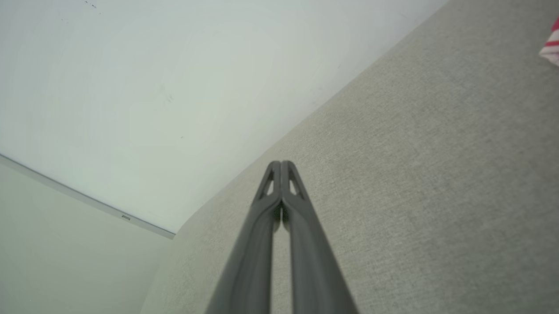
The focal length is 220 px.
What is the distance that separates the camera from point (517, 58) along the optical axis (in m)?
0.17

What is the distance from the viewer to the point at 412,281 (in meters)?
0.15

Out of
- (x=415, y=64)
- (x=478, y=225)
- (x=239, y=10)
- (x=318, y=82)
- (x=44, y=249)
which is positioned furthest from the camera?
(x=44, y=249)

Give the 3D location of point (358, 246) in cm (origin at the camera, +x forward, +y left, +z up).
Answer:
(18.8, -6.9, -7.8)

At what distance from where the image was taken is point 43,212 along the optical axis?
0.79m

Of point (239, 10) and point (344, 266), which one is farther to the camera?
point (239, 10)

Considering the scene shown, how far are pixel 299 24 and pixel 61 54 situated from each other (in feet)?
2.07

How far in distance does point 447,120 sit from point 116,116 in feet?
2.65

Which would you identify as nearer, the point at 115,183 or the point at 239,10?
the point at 239,10

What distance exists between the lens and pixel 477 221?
0.14m

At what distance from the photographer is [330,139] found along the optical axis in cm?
31.3

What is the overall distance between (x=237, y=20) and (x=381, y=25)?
319mm

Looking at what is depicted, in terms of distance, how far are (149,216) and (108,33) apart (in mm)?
774

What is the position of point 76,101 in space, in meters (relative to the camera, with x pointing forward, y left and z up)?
(0.631, 0.615, 0.167)

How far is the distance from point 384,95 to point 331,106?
11.1 cm

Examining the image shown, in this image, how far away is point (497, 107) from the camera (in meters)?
0.16

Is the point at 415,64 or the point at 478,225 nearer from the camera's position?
the point at 478,225

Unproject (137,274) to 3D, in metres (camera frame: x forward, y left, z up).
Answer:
(0.941, 0.632, -0.521)

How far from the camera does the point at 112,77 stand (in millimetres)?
577

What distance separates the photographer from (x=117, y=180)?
0.84 m

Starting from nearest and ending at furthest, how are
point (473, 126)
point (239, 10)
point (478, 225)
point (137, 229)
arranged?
point (478, 225) < point (473, 126) < point (239, 10) < point (137, 229)

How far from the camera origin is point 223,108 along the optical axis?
0.62 meters

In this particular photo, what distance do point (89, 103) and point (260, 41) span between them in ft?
1.82
